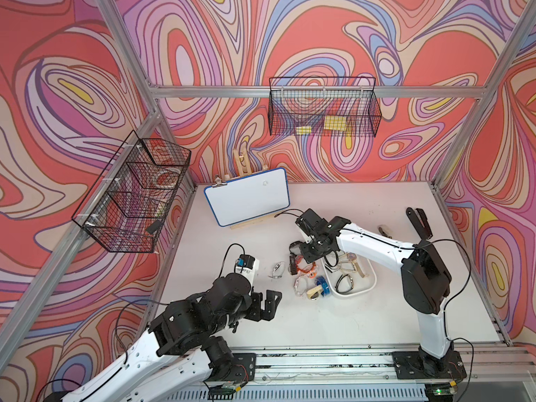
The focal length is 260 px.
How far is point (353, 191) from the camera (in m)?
1.267
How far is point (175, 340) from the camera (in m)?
0.439
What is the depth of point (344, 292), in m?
0.885
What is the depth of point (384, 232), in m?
1.026
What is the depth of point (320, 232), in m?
0.662
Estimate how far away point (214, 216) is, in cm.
98.1
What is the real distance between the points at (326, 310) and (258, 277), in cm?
26.5
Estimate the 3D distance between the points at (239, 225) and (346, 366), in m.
0.621
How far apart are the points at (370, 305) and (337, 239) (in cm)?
37.4
